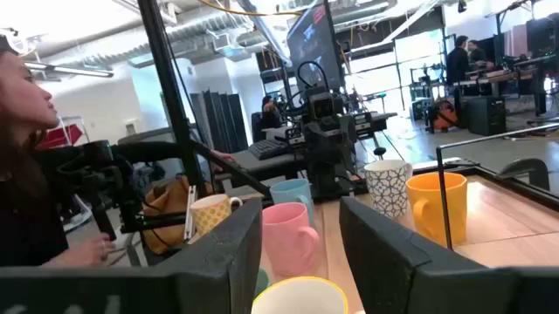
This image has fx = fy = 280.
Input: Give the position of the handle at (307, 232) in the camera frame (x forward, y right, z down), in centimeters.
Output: (43.2, 4.5, 11.5)
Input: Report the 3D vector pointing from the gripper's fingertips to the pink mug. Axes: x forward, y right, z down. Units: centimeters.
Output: (33.3, 0.8, 10.8)
